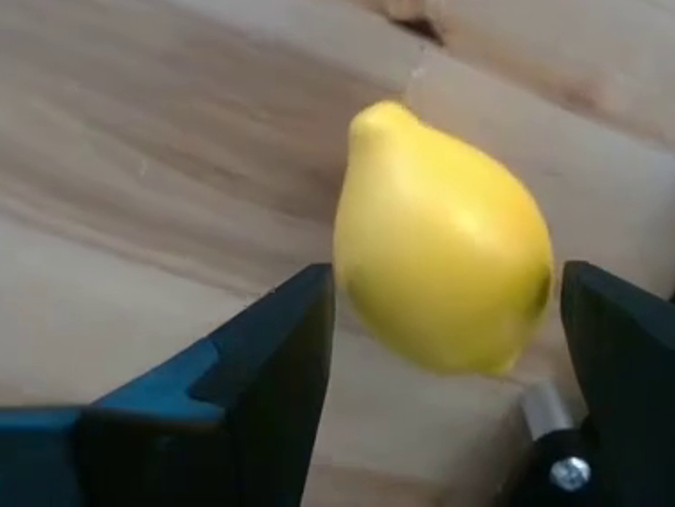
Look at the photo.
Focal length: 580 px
1. If I'm looking through this camera, how far away is the yellow lemon, in inches? Leave out the unit.
4.2
2. The gripper should point straight at the yellow lemon. How far must it move in each in-plane direction, in inches?
left: 0.1, up: 0.4
